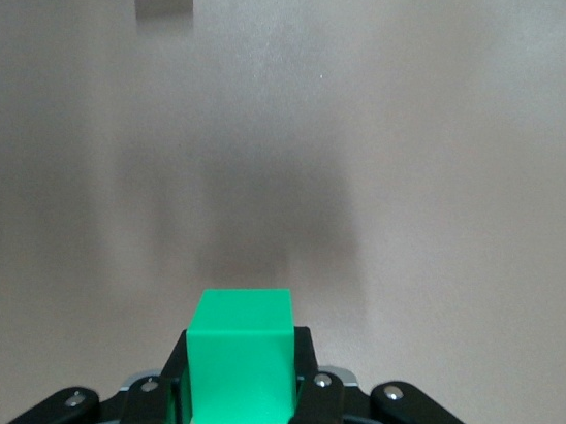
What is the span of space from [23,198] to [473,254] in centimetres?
26.1

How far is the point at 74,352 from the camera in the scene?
0.720ft

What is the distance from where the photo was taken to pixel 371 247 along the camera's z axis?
228 millimetres

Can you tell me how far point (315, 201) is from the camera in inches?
9.05

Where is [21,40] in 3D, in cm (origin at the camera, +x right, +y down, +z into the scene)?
(-16.1, -10.5, 23.7)

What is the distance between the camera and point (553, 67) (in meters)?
0.24

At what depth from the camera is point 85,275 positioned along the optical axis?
0.22 m

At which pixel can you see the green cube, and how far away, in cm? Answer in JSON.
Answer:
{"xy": [243, 368], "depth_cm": 12.5}

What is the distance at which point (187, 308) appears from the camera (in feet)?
0.73

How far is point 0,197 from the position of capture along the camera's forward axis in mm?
227

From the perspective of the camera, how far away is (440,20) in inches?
9.53

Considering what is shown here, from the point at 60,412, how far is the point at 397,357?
0.564 feet

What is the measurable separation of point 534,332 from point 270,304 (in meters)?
0.17

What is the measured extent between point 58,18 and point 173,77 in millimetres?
83

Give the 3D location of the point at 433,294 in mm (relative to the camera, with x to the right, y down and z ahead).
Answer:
(84, 46, 225)
